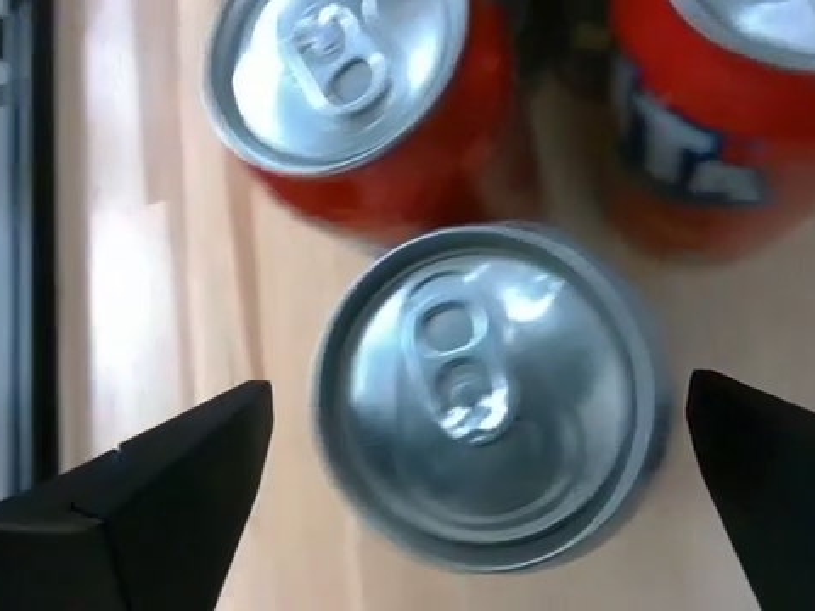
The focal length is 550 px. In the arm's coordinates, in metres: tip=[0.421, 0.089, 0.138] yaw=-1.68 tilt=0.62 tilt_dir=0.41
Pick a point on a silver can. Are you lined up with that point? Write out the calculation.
Silver can: at (491, 389)
Where the gripper would land, going straight down: (465, 406)
Offset right in the picture ≈ 0.010 m
Offset up in the picture ≈ 0.002 m
Picture right, in the arm's axes = (cos(yaw), sin(yaw)) = (cos(-1.68), sin(-1.68)) = (-0.109, -0.994)
Picture up, in the arm's axes = (-sin(yaw), cos(yaw)) = (0.994, -0.109)
Move = offset right × picture right + offset up × picture up = 0.010 × (-0.109, -0.994) + 0.002 × (0.994, -0.109) = (0.001, -0.010) m
Goal = tip + move = (0.421, 0.089) + (0.001, -0.010) = (0.422, 0.079) m
Length of the move = √(0.001² + (-0.010)²) = 0.010 m
Lined up (within 0.02 m)? 0.010 < 0.02, so yes
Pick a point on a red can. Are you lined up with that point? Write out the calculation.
Red can: at (775, 94)
Where the gripper would land, going straight down: (465, 406)
Offset right in the picture ≈ 0.055 m
Offset up in the picture ≈ 0.047 m
Picture right, in the arm's axes = (cos(yaw), sin(yaw)) = (cos(-1.68), sin(-1.68)) = (-0.109, -0.994)
Picture up, in the arm's axes = (-sin(yaw), cos(yaw)) = (0.994, -0.109)
Move = offset right × picture right + offset up × picture up = 0.055 × (-0.109, -0.994) + 0.047 × (0.994, -0.109) = (0.041, -0.060) m
Goal = tip + move = (0.421, 0.089) + (0.041, -0.060) = (0.462, 0.029) m
Length of the move = √(0.041² + (-0.060)²) = 0.073 m
Lined up (within 0.02 m)? 0.073 ≥ 0.02, so no
